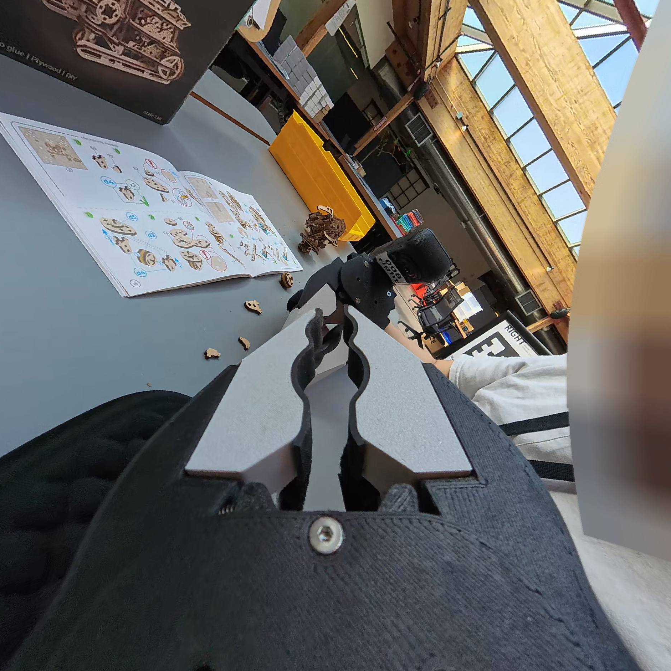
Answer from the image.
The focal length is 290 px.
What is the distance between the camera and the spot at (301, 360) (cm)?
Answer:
9.9cm.
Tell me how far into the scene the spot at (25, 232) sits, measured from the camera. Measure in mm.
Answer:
160mm.
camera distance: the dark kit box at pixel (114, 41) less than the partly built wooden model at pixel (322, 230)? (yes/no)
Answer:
Yes.
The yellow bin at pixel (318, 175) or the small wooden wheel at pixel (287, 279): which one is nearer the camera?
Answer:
The small wooden wheel.
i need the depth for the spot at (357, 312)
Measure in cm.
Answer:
12.5cm.
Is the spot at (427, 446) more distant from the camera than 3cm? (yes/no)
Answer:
Yes.
